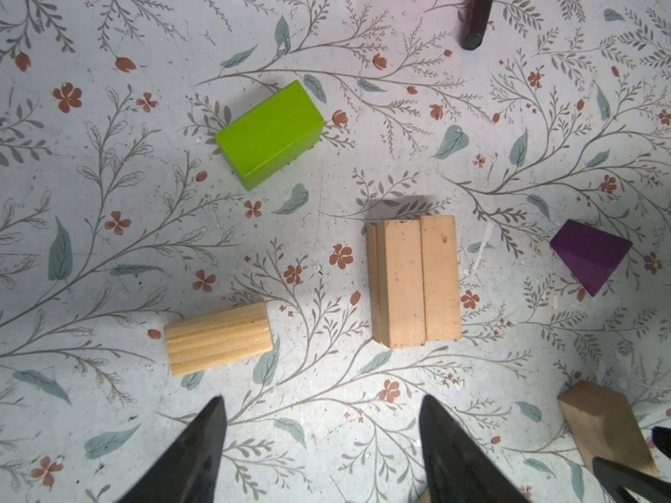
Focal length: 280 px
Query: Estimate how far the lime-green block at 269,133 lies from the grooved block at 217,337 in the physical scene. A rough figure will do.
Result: 5 in.
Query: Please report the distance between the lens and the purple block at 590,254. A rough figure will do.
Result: 9 in.
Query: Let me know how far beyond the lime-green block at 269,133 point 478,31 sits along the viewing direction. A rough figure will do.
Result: 2 in.
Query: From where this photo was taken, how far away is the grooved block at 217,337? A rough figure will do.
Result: 7 in.
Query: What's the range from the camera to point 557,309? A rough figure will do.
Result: 9 in.
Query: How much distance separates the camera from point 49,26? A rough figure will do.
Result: 7 in.
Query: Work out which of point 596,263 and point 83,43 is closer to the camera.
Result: Point 83,43.
